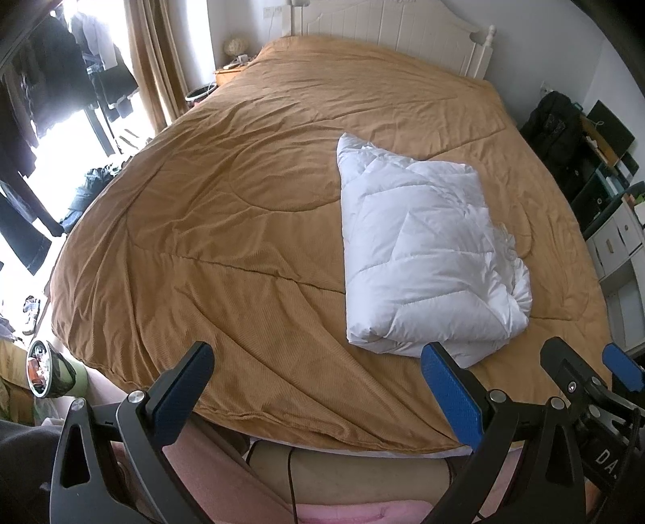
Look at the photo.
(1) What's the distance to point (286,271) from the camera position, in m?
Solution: 0.378 m
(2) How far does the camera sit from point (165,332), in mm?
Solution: 304 mm
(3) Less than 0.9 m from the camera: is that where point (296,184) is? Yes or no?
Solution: Yes
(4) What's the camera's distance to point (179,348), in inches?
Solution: 11.6 in
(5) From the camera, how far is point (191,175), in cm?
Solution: 47.5 cm
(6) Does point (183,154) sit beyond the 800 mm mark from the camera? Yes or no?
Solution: No
